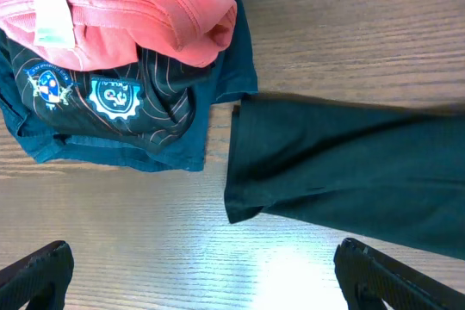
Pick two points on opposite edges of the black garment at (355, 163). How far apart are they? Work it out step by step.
Physical size ~ 13.2 cm
Endpoints: (350, 231), (360, 108)
Size in pixels = sqrt((360 - 350)**2 + (231 - 108)**2) = 123 px
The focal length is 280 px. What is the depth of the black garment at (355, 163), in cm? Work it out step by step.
Distance from the camera = focal length * physical size / size in pixels = 280 * 13.2 / 123 = 30.0 cm
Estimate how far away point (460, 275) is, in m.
0.29
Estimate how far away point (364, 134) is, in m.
0.30
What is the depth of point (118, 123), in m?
0.27
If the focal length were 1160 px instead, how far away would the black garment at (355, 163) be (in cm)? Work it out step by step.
Distance from the camera = focal length * physical size / size in pixels = 1160 * 13.2 / 123 = 124.5 cm
